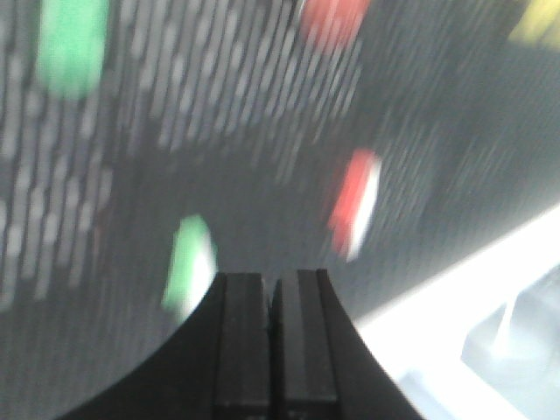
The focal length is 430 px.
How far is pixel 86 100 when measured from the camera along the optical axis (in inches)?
8.10

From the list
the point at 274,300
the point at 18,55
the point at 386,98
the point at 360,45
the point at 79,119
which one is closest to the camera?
the point at 274,300

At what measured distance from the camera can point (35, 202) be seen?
8.21 inches

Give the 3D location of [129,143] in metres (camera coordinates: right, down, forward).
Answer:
(-0.073, -0.025, 0.224)

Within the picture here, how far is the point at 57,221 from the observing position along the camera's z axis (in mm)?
218

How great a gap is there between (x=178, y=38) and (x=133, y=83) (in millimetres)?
32

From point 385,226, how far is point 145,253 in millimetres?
212

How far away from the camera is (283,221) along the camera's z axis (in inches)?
12.09

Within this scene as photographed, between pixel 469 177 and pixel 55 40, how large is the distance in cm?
36.8

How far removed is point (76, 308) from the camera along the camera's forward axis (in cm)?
24.4

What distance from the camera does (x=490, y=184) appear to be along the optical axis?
17.39 inches

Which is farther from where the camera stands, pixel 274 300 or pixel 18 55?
pixel 18 55

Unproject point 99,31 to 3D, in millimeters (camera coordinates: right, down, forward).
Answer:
(-78, -73, 199)

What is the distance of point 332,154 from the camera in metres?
0.308

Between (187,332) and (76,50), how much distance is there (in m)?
0.162

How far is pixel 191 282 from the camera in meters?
0.279

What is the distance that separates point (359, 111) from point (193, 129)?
0.126 m

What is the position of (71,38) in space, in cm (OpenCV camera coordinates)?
(-8.8, -6.8, 19.3)

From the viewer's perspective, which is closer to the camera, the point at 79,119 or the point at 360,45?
the point at 79,119

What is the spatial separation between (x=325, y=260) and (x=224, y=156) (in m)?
0.141

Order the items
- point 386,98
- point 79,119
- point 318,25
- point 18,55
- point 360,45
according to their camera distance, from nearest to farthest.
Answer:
point 18,55
point 79,119
point 318,25
point 360,45
point 386,98

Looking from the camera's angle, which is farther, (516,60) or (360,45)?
(516,60)

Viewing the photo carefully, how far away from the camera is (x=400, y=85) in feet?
1.044
